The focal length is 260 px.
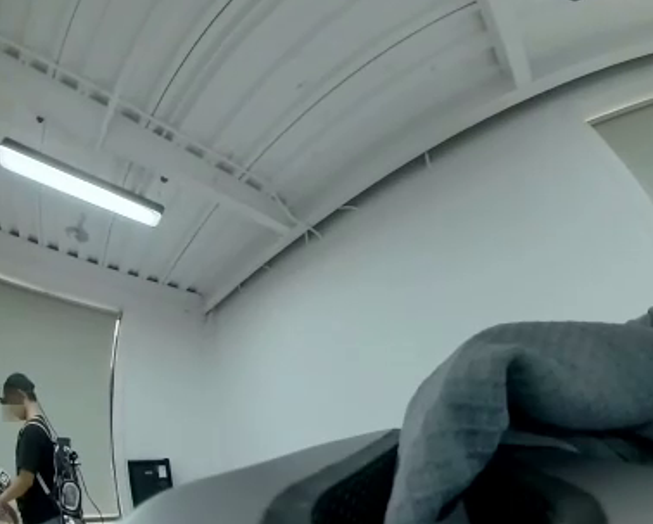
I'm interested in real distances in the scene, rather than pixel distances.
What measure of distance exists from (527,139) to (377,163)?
36.81 inches

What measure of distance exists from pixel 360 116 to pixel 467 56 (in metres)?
0.718

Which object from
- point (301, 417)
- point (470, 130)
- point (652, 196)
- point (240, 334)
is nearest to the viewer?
point (652, 196)

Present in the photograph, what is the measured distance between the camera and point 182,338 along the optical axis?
9.862 ft

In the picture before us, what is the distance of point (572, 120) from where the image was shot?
93.4 cm

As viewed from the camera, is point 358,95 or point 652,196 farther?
point 358,95

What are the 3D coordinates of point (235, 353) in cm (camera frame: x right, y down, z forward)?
(-95.8, 90.0, 266.2)

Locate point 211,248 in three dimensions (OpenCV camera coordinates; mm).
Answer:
(-1112, -143, 2618)

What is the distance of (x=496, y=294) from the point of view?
1001mm

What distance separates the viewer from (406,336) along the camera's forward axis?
1305 millimetres

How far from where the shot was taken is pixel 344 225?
1989 mm

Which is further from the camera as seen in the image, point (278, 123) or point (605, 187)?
point (278, 123)

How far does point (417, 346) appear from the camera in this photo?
1.237 meters

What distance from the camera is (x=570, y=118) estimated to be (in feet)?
3.098

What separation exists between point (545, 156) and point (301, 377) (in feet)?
6.865

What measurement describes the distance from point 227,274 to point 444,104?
2.607 m

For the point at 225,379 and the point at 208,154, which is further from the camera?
the point at 225,379

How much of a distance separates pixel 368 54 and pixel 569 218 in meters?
1.319

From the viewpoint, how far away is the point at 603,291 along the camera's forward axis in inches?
25.07

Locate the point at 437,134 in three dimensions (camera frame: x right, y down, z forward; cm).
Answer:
(61.5, -79.0, 140.4)

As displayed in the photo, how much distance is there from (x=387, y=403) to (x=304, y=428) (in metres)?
0.742

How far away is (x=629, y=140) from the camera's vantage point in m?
0.749

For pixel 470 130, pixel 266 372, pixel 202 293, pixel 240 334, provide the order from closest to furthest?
pixel 470 130, pixel 266 372, pixel 240 334, pixel 202 293
